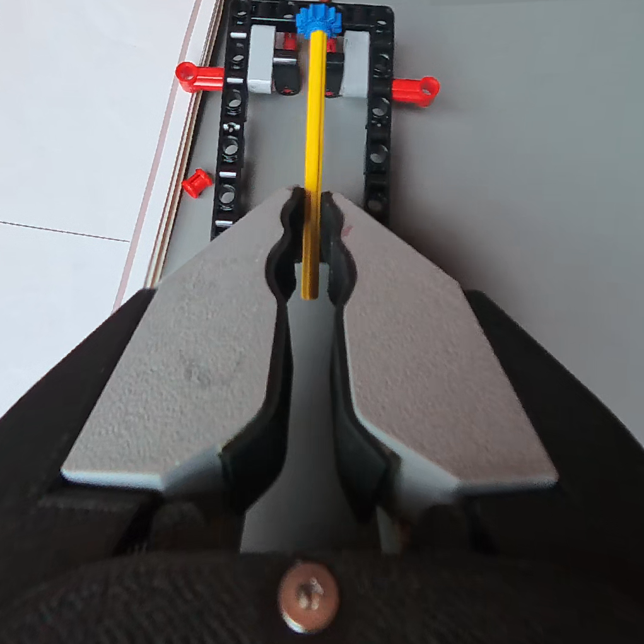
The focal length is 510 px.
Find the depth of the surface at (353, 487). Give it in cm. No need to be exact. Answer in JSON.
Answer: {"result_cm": 8}
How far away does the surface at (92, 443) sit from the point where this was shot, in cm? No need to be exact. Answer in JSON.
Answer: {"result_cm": 7}
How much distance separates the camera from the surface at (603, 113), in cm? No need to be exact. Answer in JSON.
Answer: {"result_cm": 18}
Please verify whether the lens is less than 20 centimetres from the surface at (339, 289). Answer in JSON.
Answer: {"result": true}
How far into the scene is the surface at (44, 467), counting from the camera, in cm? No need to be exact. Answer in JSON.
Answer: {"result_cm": 7}
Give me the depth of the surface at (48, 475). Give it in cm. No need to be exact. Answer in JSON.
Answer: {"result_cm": 7}
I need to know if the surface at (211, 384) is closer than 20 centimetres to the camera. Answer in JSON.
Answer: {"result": true}
